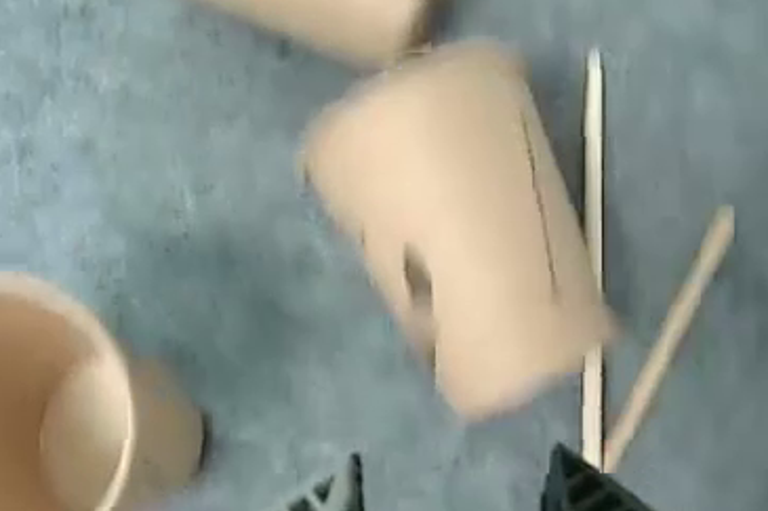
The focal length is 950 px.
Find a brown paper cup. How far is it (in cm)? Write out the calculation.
Location: (434, 167)
Edge pixels: (387, 75), (565, 370)
Span in pixels = sqrt((565 - 387)^2 + (370 - 75)^2) = 345 px
Actual span: about 9.1 cm
Depth = focal length * actual span / span in pixels = 950 * 9.1 / 345 = 25.1 cm
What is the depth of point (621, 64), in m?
0.320
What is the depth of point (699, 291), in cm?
31.0
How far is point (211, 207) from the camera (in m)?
0.318
